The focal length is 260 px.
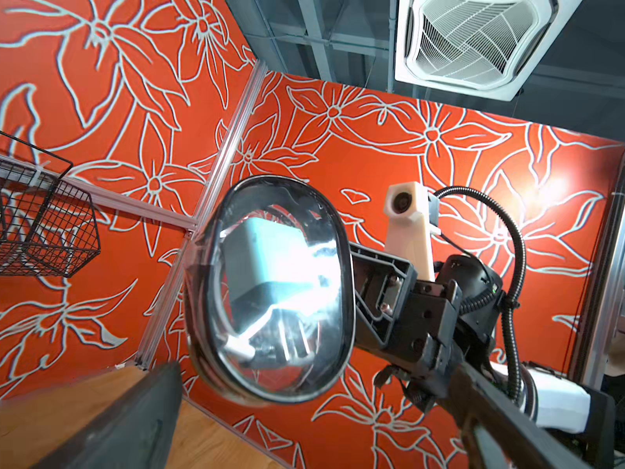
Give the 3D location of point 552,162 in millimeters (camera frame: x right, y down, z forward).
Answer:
(590, -165, 629)

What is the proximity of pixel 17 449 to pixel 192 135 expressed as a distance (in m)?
0.658

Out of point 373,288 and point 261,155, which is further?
point 261,155

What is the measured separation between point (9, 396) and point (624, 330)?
122.7 cm

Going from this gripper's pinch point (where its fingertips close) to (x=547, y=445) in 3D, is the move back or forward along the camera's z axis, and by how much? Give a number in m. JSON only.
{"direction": "back", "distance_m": 0.035}

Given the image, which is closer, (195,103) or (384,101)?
(195,103)

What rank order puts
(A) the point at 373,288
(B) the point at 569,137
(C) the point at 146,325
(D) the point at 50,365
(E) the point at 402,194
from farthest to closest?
1. (C) the point at 146,325
2. (B) the point at 569,137
3. (D) the point at 50,365
4. (E) the point at 402,194
5. (A) the point at 373,288

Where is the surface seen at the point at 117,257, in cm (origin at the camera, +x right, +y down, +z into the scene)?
(-47.0, 5.1, 64.5)

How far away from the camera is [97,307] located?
2.101 feet

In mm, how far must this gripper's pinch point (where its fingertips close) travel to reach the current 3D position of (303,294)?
34

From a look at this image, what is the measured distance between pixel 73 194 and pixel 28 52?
0.217 metres

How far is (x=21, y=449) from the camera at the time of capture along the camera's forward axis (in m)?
0.436

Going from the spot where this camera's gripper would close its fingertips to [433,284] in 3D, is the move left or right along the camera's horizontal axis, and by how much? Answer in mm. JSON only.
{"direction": "right", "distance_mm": 92}

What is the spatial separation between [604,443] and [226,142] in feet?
3.199

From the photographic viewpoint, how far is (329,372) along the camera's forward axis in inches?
4.68

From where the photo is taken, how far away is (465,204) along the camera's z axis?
0.662 metres

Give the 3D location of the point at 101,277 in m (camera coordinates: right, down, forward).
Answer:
(-0.493, 0.094, 0.627)

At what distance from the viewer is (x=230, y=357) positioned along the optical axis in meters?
0.095

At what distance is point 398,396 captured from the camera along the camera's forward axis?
640mm

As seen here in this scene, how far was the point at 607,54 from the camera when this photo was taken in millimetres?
1950

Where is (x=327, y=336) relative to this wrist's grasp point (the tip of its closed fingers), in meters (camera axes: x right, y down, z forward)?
(0.005, -0.003, 0.027)

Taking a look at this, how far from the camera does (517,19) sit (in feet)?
4.849

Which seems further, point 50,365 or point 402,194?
point 50,365

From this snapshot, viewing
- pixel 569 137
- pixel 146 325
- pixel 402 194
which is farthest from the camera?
pixel 146 325

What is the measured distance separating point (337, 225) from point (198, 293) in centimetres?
7.7

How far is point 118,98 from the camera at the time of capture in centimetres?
53.1

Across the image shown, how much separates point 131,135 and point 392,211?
1.989 ft
